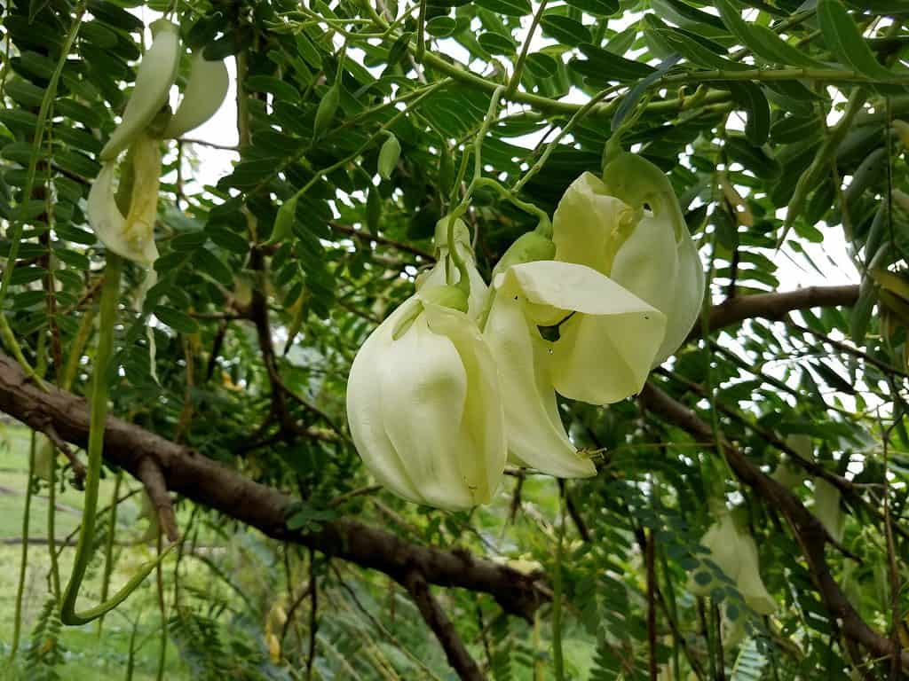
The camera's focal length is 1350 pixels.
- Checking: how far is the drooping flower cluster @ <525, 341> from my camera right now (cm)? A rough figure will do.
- The drooping flower cluster @ <525, 341> sits 46 cm from the camera.
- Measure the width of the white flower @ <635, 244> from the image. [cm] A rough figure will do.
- Edge to edge, the white flower @ <635, 244> spans 5 cm.
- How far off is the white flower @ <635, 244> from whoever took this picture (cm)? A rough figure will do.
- The estimated depth of the white flower @ <635, 244> from the camera is 48 cm.
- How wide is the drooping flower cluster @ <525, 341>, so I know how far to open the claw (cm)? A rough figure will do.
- Side to side, the width of the drooping flower cluster @ <525, 341> is about 14 cm.
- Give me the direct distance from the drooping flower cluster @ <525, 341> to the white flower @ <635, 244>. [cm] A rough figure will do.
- Straight-line distance, the drooping flower cluster @ <525, 341> to the white flower @ <635, 244>: 6 cm.
